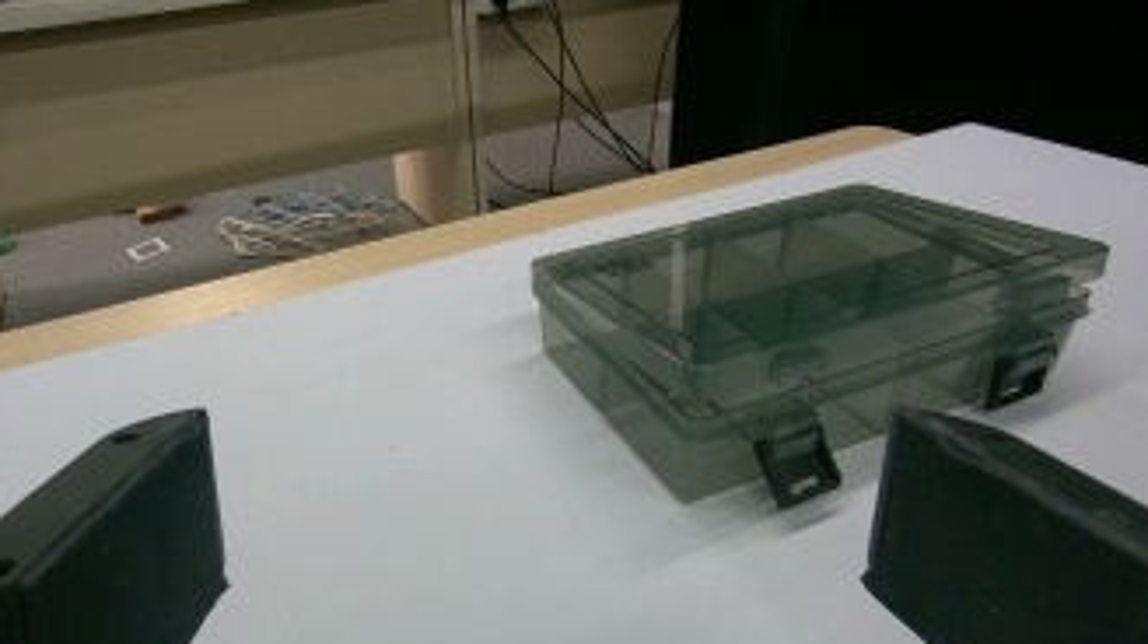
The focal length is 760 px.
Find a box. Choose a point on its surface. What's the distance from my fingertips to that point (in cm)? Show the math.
Where the fingertips would meet: pixel (550, 439), depth ≈ 11.4 cm
Box: pixel (778, 358), depth ≈ 26.0 cm
Ahead = object depth - fingertip depth = 26.0 - 11.4 = 14.6 cm
Right of the fingertips ≈ 9.1 cm
Down from the fingertips ≈ -1.8 cm
Straight-line distance = sqrt(ahead^2 + right^2 + down^2) = sqrt(14.6^2 + 9.1^2 + (-1.8)^2) = 17.3 cm
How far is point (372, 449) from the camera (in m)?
0.326
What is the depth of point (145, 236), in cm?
232.3
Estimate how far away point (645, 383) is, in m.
0.285
